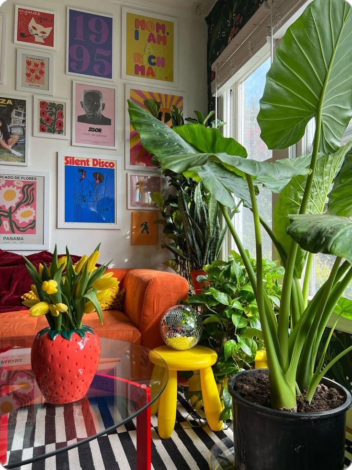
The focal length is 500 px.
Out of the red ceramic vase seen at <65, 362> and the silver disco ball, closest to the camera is the red ceramic vase.
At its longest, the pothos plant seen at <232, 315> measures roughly 0.7 m.
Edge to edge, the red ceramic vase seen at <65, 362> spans 0.2 m.
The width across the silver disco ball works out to 0.2 m.
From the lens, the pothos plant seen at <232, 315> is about 2.0 m away.
